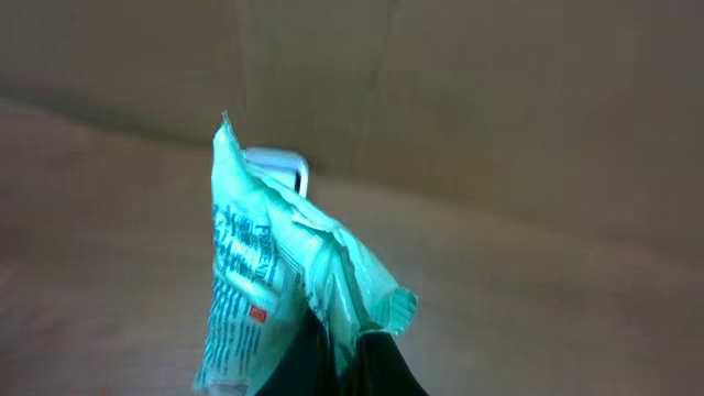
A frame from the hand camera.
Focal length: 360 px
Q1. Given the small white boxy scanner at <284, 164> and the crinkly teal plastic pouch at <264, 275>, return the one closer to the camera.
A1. the crinkly teal plastic pouch

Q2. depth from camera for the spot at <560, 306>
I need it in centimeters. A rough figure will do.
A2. about 46 cm

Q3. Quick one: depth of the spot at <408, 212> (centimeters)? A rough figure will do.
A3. about 51 cm

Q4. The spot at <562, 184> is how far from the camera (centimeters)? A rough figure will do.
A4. about 46 cm

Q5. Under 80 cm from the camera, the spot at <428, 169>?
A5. yes

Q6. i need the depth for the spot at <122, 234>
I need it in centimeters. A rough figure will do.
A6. about 44 cm

